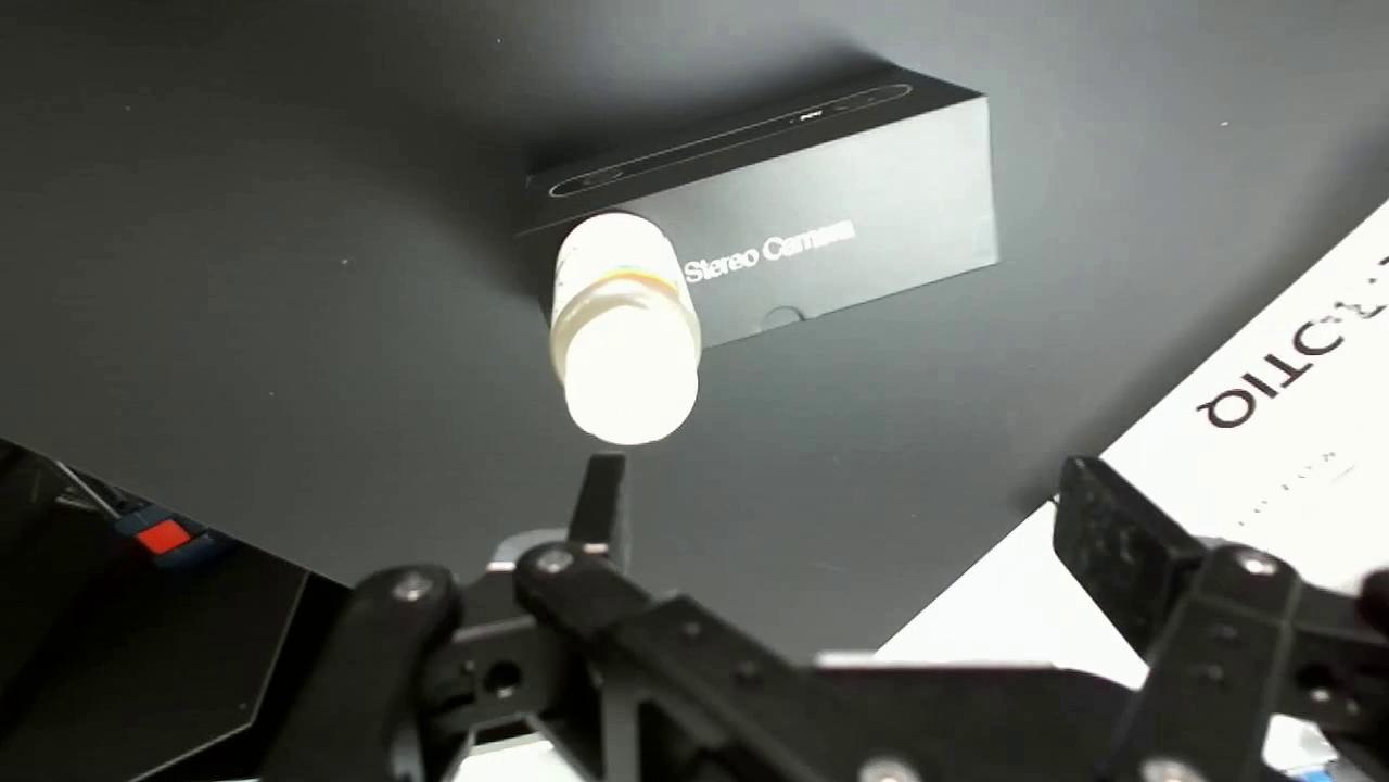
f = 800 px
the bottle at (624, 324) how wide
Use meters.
0.049 meters
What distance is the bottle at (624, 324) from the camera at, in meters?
0.248 meters
